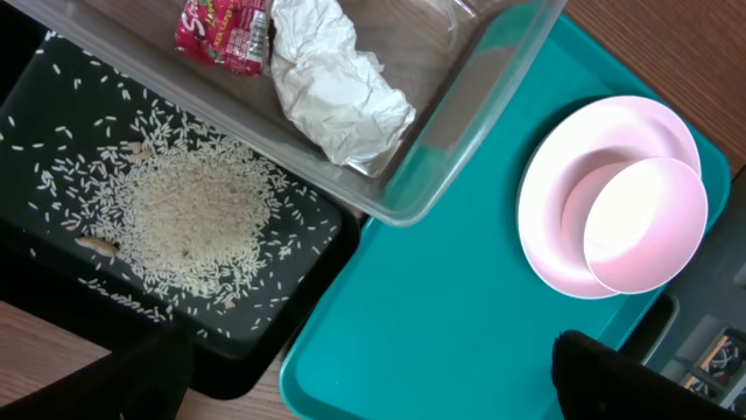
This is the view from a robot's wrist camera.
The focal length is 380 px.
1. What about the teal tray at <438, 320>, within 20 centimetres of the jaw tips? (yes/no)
no
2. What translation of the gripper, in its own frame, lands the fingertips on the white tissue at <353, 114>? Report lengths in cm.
left 1.4 centimetres / up 1.7 centimetres / forward 19.0 centimetres
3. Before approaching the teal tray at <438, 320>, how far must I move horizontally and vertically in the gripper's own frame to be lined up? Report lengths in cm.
right 6.1 centimetres / down 17.8 centimetres
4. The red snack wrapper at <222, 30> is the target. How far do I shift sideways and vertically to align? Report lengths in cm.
left 10.4 centimetres / up 7.0 centimetres
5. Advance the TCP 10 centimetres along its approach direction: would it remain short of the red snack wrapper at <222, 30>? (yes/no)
yes
